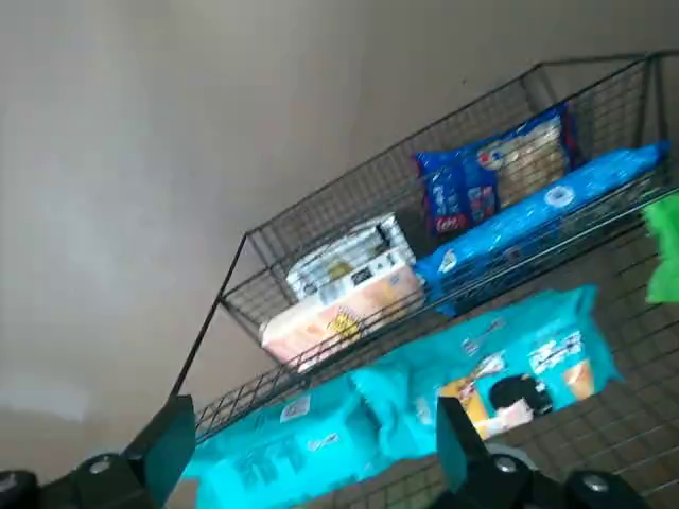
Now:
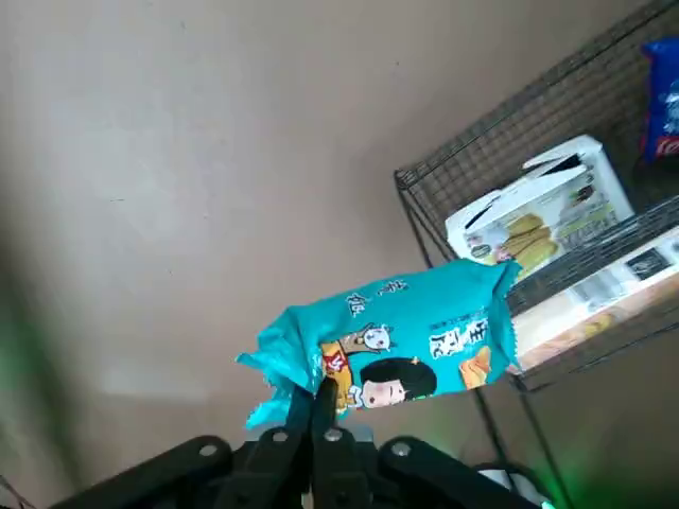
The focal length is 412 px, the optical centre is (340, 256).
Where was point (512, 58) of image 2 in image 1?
[342, 155]
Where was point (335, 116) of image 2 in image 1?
[219, 180]
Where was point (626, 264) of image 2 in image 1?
[350, 277]
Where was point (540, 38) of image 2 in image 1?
[360, 144]
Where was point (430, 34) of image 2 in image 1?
[286, 133]
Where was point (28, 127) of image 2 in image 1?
out of view
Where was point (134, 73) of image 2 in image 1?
[79, 133]
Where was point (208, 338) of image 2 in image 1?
[96, 354]
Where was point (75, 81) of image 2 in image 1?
[35, 133]
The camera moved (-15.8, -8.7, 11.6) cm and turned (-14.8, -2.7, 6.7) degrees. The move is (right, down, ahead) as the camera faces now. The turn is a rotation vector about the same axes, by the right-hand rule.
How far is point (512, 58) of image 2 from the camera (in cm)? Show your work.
Same point in image 1: (342, 155)
Lens distortion: small
Without the rotation = (342, 155) rotated by (14.8, 2.7, -6.7) degrees = (343, 31)
Shift in x = 343 - 512 = -169 px
Pixels from centre = 343 - 340 = 3 px
Depth = (focal length × move right - pixels from centre × move ahead) / shift = (412 × (-15.8) - 3 × 11.6) / (-169) = (-6509.6 - 34.8) / (-169) = -6544.4 / (-169) = 38.7 cm
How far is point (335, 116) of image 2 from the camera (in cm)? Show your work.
Same point in image 1: (219, 180)
Lens distortion: small
Without the rotation = (219, 180) rotated by (14.8, 2.7, -6.7) degrees = (216, 79)
Shift in x = 216 - 335 = -119 px
Pixels from centre = 216 - 340 = -124 px
Depth = (focal length × move right - pixels from centre × move ahead) / shift = (412 × (-15.8) - (-124) × 11.6) / (-119) = (-6509.6 - (-1438.4)) / (-119) = -5071.2 / (-119) = 42.6 cm
